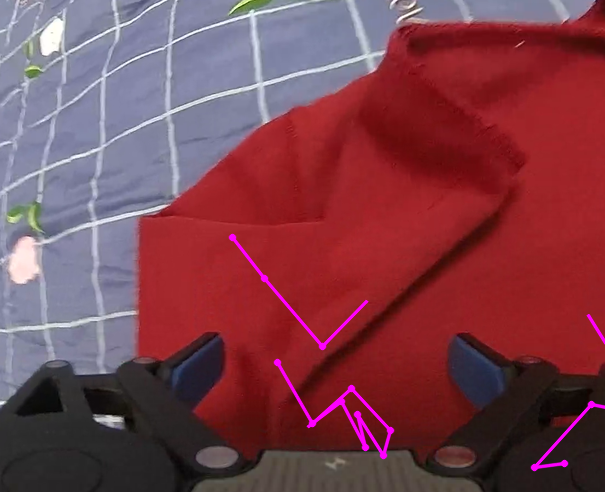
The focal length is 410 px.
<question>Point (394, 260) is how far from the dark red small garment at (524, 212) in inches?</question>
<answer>2.5 inches</answer>
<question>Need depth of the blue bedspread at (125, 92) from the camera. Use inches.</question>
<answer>11.4 inches</answer>
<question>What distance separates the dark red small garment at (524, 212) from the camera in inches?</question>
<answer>6.3 inches</answer>
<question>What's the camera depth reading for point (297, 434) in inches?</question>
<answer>6.5 inches</answer>
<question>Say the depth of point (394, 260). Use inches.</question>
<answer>6.5 inches</answer>
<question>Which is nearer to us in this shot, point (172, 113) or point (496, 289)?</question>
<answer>point (496, 289)</answer>
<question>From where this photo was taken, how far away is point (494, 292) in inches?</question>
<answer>6.2 inches</answer>
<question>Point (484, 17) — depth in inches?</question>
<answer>8.3 inches</answer>
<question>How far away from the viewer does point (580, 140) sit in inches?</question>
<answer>6.3 inches</answer>
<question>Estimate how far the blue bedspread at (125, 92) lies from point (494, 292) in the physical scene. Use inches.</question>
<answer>11.6 inches</answer>
